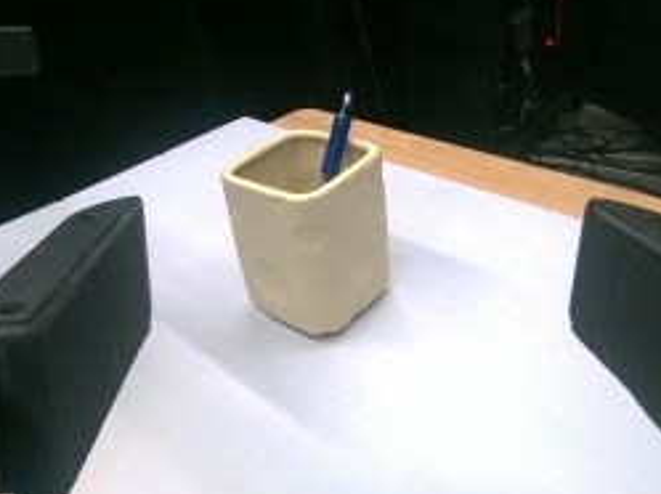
Find the true width of the cup located at (306, 221). 9.6 centimeters
how long the cup located at (306, 221) is? 13.6 centimeters
how far away is the cup located at (306, 221) from the camera in this shot 32.3 centimeters
Depth to the blue pen located at (333, 142), please. 37.0 centimeters
